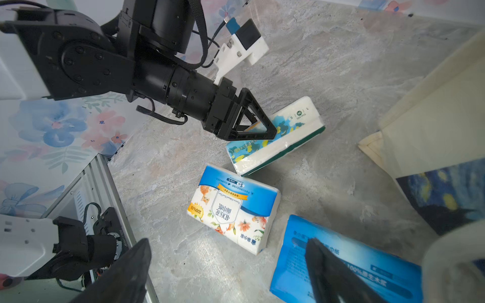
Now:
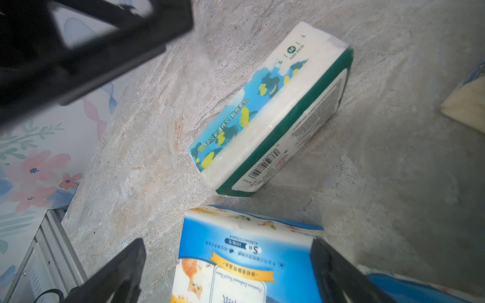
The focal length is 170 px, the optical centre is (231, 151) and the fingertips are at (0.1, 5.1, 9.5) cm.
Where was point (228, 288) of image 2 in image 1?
[223, 200]
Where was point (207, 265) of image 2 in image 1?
[214, 189]
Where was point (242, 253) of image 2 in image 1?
[234, 185]
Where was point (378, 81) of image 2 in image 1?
[333, 122]
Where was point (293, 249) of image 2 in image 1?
[260, 188]
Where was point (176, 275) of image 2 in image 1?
[195, 193]
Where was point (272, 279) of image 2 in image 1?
[246, 198]
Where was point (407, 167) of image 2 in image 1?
[334, 171]
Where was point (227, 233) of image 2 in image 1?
[229, 176]
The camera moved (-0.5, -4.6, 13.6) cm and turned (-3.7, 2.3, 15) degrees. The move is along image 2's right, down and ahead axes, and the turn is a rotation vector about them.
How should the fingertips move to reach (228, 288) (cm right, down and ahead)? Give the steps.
Same point in image 1: (223, 200)
Lens distortion: small
Without the rotation = (223, 200) rotated by (3.7, -2.3, -15) degrees = (228, 190)
Disparity in y = 190 − 288 = -98 px
Pixels from centre = 190 − 151 = 39 px
Depth = (focal length × move down − pixels from centre × move ahead) / disparity = (170 × (-4.6) − 39 × 13.6) / (-98) = (-782 − 530.4) / (-98) = -1312.4 / (-98) = 13.4 cm
Right of the camera ≈ -0.2 cm
Down from the camera ≈ 10.1 cm
From the fingertips = (right, down, depth) − fingertips = (-0.2, 10.1, 13.4) − (0.1, 5.1, 9.5) = (-0.3, 5.0, 3.9) cm
If I closed now, would that point be between the fingertips? no
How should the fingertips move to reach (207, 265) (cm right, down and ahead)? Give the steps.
Same point in image 1: (214, 189)
Lens distortion: small
Without the rotation = (214, 189) rotated by (3.7, -2.3, -15) degrees = (216, 182)
Disparity in y = 182 − 265 = -83 px
Pixels from centre = 182 − 151 = 31 px
Depth = (focal length × move down − pixels from centre × move ahead) / disparity = (170 × (-4.6) − 31 × 13.6) / (-83) = (-782 − 421.6) / (-83) = -1203.6 / (-83) = 14.5 cm
Right of the camera ≈ -2.1 cm
Down from the camera ≈ 9.1 cm
From the fingertips = (right, down, depth) − fingertips = (-2.1, 9.1, 14.5) − (0.1, 5.1, 9.5) = (-2.2, 4.0, 5.0) cm
If I closed now, would that point be between the fingertips? no
